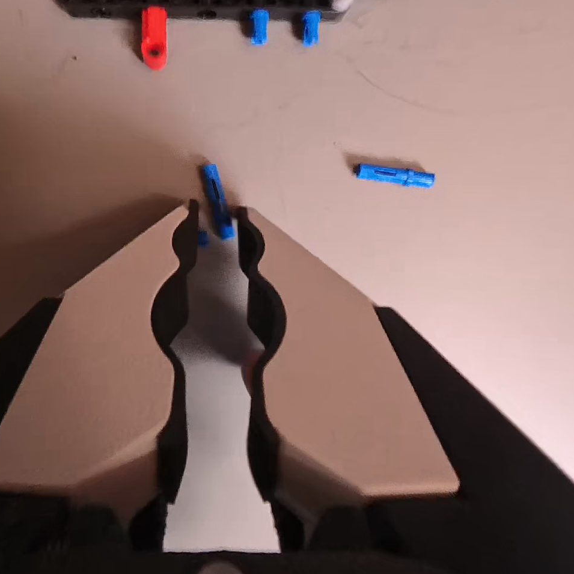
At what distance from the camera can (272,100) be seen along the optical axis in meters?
0.15

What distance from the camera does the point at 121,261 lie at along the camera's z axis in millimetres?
102

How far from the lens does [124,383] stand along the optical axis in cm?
7.6

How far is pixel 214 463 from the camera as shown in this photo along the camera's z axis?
16.0 centimetres

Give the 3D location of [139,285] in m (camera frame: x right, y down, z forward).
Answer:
(-0.031, 0.000, 0.096)

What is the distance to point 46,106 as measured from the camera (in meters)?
0.14

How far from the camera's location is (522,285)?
0.562 feet

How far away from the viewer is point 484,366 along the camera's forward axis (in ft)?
0.56

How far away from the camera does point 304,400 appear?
77 mm

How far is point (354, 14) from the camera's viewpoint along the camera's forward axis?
0.15 m
